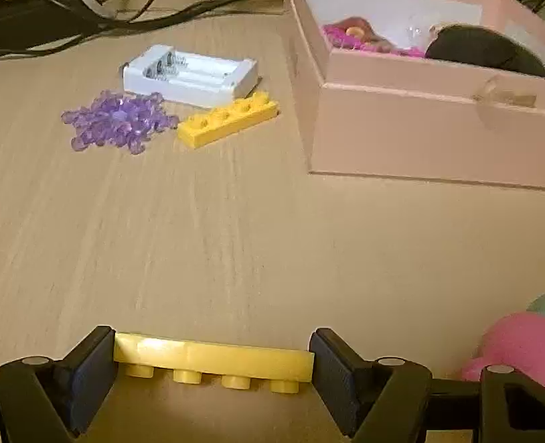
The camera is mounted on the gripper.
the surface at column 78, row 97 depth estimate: 12 inches
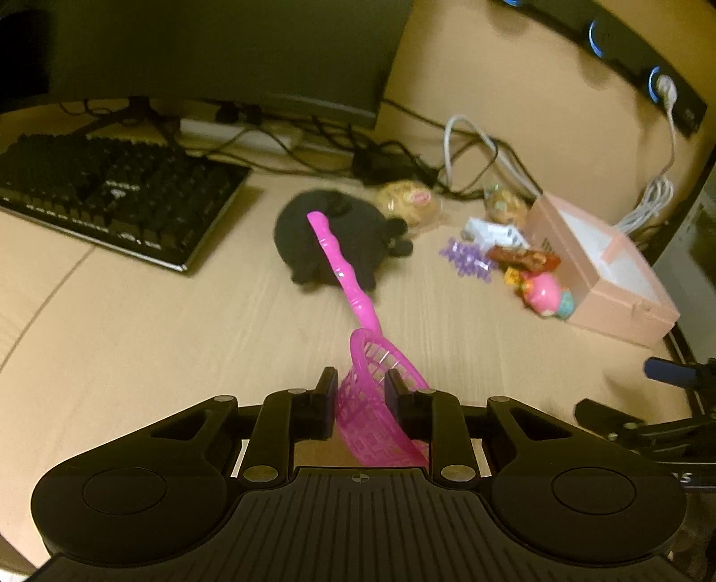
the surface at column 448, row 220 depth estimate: 16 inches
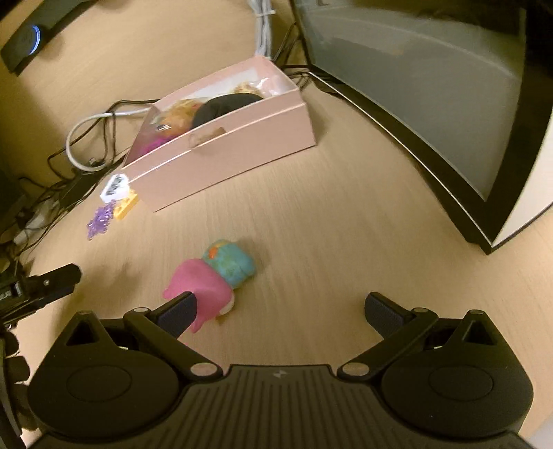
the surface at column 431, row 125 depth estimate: 6 inches
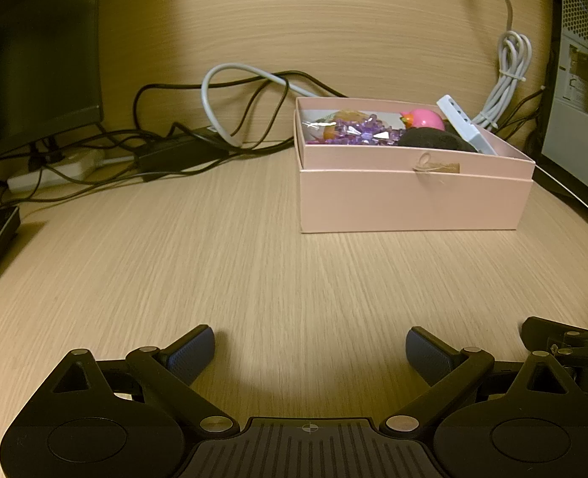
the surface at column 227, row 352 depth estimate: 6 inches
